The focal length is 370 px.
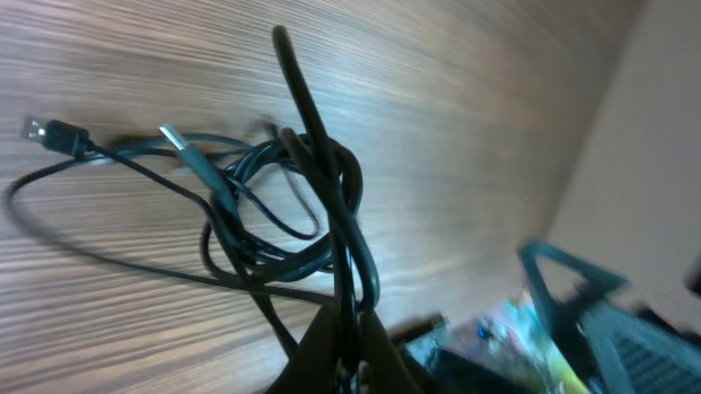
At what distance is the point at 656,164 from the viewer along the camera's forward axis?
71.1cm

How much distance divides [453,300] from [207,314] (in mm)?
463

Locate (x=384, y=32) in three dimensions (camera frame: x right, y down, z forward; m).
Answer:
(0.031, -0.152, 0.335)

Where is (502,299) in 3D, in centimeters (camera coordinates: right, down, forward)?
(34.6, 23.3, 82.8)

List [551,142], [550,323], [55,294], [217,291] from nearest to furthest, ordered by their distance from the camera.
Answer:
[55,294] < [550,323] < [217,291] < [551,142]

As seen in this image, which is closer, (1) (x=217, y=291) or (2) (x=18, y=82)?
(2) (x=18, y=82)

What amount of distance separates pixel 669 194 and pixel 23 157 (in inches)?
37.18

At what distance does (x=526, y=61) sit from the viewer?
0.51 m

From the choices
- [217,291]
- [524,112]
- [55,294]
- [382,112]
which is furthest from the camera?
[524,112]

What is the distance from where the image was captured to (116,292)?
0.27m

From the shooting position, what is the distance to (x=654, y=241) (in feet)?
2.38

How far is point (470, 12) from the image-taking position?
1.308ft

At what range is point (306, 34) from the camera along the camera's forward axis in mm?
288

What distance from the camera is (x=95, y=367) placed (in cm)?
27.9

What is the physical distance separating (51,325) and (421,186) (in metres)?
0.38

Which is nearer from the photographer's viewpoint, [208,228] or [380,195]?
[208,228]

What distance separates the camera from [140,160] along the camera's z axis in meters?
0.24

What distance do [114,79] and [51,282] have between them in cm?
14.0

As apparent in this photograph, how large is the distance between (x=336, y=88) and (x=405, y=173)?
148mm

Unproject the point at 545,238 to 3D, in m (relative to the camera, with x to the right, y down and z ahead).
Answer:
(0.461, 0.098, 0.861)

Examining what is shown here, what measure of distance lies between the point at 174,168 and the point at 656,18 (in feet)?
2.93

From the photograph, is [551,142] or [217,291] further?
[551,142]

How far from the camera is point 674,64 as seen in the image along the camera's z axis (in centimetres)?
68.0
